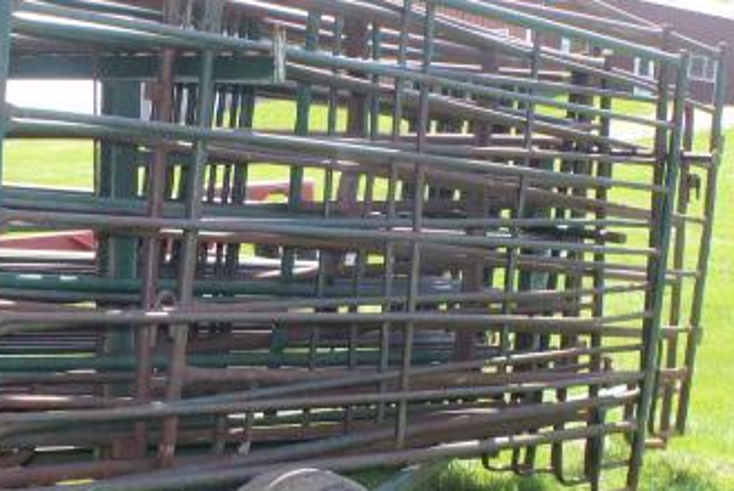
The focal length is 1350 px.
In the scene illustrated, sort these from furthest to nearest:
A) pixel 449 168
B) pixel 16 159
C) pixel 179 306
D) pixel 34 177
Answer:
pixel 16 159, pixel 34 177, pixel 449 168, pixel 179 306

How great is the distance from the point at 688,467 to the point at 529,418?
6.27 feet

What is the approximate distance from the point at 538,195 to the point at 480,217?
9.4 inches

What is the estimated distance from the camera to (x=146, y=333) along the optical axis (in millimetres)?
4032

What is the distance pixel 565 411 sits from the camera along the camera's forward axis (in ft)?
17.7

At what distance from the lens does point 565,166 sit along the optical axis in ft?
19.8

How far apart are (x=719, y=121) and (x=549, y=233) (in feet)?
3.62

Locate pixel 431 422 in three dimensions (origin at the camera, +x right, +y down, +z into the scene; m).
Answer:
(0.23, 0.64, 4.91)

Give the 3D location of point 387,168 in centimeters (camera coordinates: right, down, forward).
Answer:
(7, -28, 494)

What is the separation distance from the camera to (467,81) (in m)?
4.78

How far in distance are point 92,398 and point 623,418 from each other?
2.78m

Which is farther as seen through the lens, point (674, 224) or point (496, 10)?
point (674, 224)

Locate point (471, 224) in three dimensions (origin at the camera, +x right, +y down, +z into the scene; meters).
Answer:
(0.36, -0.07, 4.78)

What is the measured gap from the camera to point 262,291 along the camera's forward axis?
4841 millimetres

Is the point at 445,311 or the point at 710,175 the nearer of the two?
the point at 445,311

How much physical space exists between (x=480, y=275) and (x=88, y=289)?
1.69 meters

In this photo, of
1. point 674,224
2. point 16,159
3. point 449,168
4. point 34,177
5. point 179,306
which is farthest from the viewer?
point 16,159

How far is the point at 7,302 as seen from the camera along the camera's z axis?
4.81m

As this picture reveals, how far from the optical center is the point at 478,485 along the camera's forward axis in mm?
6218

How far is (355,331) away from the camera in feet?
16.2

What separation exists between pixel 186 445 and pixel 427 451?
864 millimetres

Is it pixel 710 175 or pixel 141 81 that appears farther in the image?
pixel 710 175

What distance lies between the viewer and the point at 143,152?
5.34 meters
